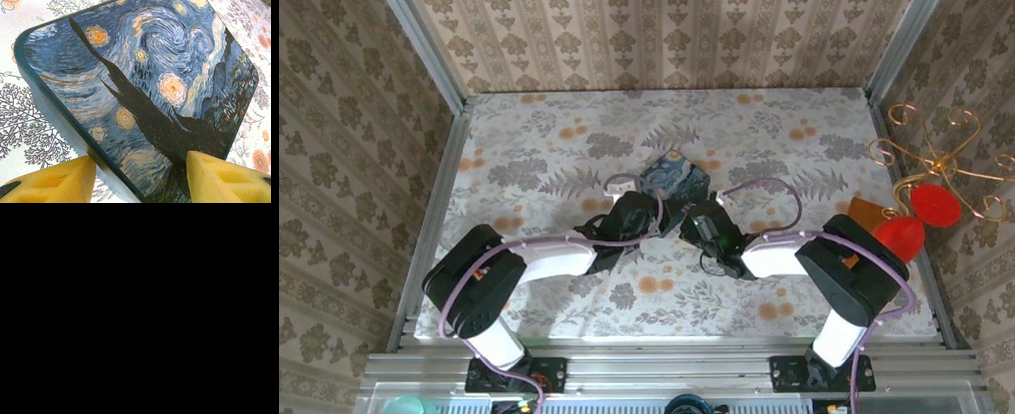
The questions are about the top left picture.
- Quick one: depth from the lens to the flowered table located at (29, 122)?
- 12.7 cm.
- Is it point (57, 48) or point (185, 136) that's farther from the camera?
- Point (185, 136).
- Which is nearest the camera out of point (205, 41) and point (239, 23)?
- Point (205, 41).
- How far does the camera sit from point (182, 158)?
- 9.3 cm.
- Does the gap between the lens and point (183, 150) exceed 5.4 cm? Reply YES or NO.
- YES.
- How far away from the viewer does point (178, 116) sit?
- 10.1 cm.
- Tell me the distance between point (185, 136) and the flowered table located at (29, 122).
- 11.6 cm.
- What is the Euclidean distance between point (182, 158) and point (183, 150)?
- 0.4 cm.
